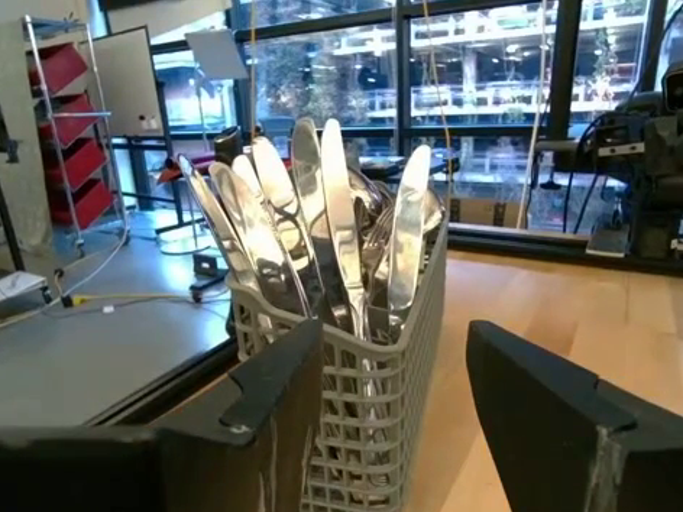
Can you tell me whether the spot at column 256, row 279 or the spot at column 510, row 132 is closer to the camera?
the spot at column 256, row 279
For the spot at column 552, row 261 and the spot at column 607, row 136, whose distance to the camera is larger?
the spot at column 552, row 261
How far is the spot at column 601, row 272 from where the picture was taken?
0.622 m
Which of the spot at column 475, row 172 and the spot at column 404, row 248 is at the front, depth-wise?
the spot at column 404, row 248
